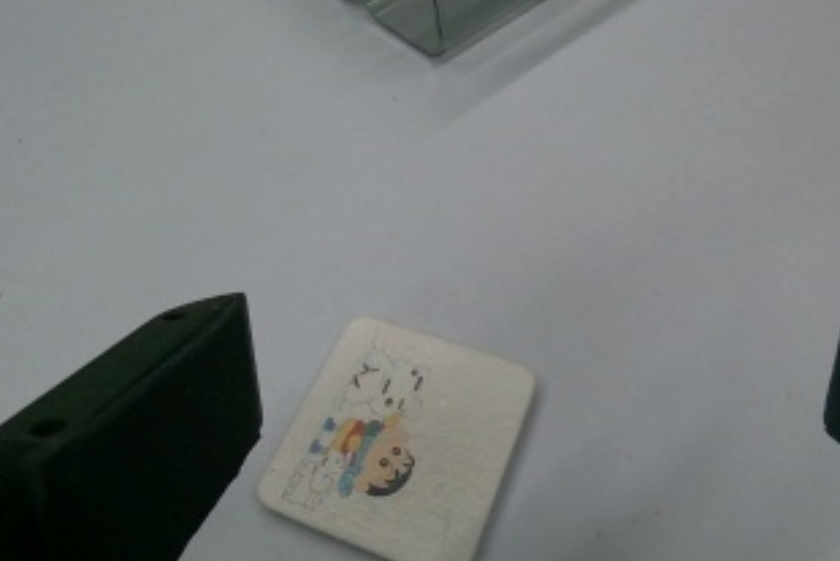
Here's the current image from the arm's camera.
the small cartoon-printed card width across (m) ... 0.057
